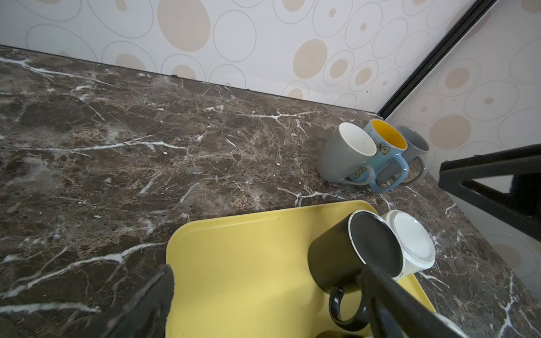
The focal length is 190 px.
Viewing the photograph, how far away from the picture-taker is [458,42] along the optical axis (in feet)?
1.960

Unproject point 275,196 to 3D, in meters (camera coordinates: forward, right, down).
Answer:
(0.342, 0.012, 0.046)

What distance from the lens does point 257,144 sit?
0.406m

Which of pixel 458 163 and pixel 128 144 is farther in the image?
pixel 128 144

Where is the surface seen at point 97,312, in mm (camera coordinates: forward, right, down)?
(184, -167, 131)

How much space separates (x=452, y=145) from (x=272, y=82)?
0.613 meters

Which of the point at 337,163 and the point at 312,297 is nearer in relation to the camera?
the point at 312,297

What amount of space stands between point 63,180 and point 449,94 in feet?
3.172

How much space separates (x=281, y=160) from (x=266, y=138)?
0.063 meters

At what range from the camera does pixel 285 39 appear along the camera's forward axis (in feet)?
1.610

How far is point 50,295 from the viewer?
18.0cm

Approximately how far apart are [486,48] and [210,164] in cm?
82.2

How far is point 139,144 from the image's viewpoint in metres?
0.309

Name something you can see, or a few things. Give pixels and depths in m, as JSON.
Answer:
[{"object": "back black mug", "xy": [360, 251], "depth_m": 0.212}]

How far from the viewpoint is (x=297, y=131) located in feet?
1.599

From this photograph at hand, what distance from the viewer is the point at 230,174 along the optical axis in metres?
0.336

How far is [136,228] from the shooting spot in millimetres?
238

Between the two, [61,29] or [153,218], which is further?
[61,29]
